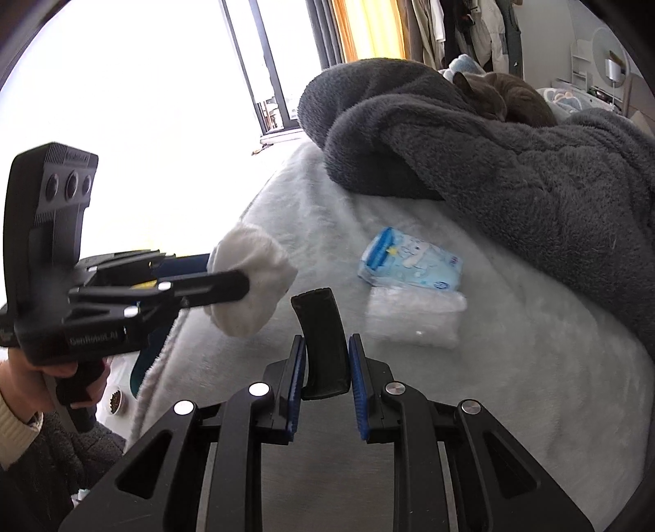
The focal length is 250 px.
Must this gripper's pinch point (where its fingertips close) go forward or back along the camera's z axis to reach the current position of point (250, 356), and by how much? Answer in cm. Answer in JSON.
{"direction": "forward", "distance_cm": 3.1}

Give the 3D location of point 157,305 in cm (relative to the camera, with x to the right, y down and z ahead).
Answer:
(-7.9, 1.4, 9.8)

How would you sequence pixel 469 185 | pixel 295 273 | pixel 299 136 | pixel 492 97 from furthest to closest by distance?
pixel 299 136, pixel 492 97, pixel 469 185, pixel 295 273

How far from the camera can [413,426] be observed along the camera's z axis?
6.0 centimetres

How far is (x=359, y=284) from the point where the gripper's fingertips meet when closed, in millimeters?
76

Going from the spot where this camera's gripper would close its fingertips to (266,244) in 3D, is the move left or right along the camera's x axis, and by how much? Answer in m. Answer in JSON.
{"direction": "left", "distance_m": 0.036}

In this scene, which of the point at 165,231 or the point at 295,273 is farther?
the point at 165,231

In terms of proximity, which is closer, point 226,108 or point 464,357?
point 464,357

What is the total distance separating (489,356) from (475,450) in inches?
4.40

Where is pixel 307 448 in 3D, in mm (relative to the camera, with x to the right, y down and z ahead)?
(-11, 94, 114)

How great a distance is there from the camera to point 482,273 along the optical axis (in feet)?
0.607

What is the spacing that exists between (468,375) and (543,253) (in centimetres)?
13.7

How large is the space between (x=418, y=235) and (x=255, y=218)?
196 millimetres

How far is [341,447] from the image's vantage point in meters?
0.112

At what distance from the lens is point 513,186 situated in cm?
16.8

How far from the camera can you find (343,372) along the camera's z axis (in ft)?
0.352

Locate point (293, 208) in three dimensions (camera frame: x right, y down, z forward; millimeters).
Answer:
(-40, -80, 292)

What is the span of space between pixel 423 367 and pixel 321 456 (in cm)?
8.0

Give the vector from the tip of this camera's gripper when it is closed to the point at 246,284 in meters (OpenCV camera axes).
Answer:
(-0.046, -0.032, 0.008)

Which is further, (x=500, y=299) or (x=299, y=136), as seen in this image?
(x=299, y=136)

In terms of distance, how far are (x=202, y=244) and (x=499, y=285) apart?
121.1cm

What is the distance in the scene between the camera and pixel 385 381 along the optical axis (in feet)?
0.284

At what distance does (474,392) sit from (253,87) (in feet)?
8.191

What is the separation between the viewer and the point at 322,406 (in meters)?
0.131

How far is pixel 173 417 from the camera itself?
5.8cm

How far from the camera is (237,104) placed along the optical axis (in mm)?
1631

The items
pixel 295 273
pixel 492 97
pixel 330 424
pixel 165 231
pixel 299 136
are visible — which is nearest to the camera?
pixel 330 424
